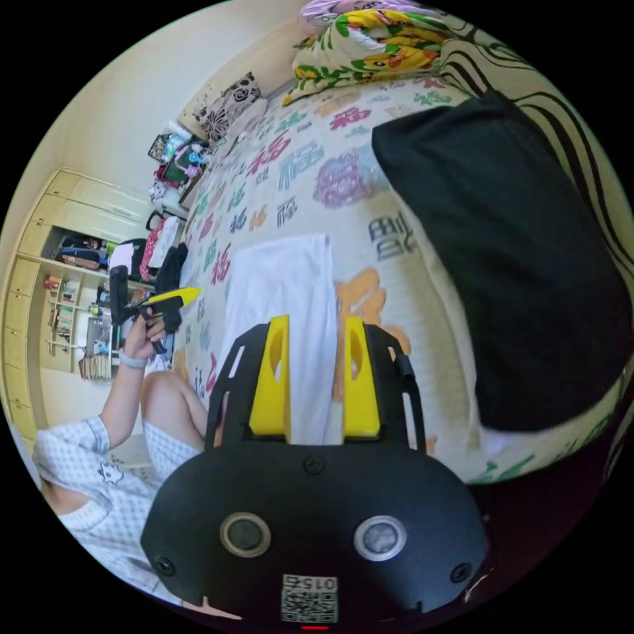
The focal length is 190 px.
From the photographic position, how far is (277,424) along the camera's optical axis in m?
0.060

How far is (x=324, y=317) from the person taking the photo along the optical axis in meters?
0.230

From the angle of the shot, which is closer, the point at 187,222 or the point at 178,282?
the point at 178,282

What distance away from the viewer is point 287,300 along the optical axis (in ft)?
0.849

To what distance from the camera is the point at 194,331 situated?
0.473m

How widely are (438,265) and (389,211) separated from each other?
0.350ft

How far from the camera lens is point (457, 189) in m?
0.099

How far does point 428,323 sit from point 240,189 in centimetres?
61.5

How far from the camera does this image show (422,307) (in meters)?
0.174

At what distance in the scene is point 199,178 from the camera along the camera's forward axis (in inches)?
41.64

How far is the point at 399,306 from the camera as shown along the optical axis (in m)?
0.188

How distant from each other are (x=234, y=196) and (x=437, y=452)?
2.409ft

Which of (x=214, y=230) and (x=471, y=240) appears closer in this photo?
(x=471, y=240)

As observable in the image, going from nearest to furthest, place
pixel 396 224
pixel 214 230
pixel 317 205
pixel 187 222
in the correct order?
pixel 396 224 < pixel 317 205 < pixel 214 230 < pixel 187 222

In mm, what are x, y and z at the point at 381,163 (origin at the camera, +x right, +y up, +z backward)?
(68, 172, -153)

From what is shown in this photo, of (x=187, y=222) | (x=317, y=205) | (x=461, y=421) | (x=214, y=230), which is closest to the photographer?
(x=461, y=421)

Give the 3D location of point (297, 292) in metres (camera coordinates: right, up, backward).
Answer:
(-0.030, 0.039, -0.253)

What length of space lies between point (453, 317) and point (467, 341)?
26 millimetres

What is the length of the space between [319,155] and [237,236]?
263 mm

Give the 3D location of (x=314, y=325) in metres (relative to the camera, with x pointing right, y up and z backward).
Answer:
(-0.007, -0.005, -0.235)

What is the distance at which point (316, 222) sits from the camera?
0.869 feet

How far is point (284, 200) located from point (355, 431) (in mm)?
391

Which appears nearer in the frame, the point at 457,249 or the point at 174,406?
the point at 457,249
